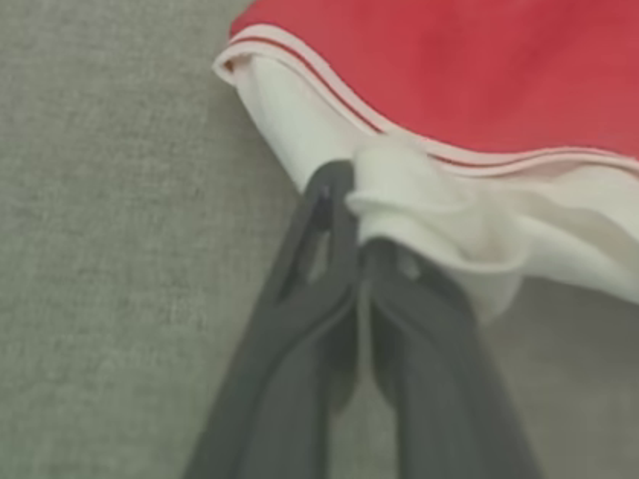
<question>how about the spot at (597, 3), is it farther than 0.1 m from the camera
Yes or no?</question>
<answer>yes</answer>
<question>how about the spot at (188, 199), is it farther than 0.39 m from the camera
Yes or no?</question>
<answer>no</answer>
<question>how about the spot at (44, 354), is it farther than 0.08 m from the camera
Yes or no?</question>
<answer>yes</answer>
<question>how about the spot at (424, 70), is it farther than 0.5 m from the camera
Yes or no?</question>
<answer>no</answer>
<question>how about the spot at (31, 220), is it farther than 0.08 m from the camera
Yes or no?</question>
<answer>yes</answer>
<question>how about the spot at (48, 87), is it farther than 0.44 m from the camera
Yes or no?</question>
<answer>no</answer>
